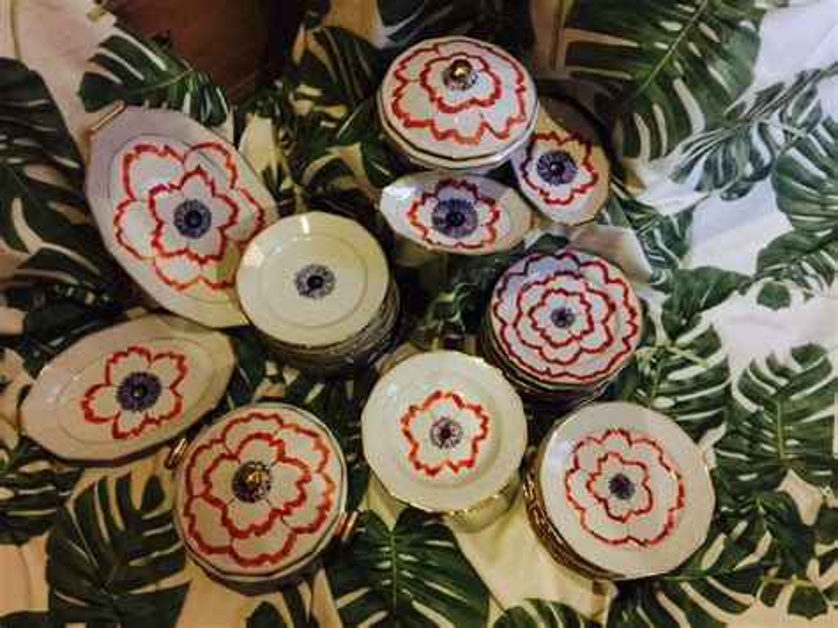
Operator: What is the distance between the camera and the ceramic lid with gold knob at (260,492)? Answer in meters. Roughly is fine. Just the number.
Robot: 1.5
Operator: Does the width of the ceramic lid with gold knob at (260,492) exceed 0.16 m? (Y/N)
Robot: Y.
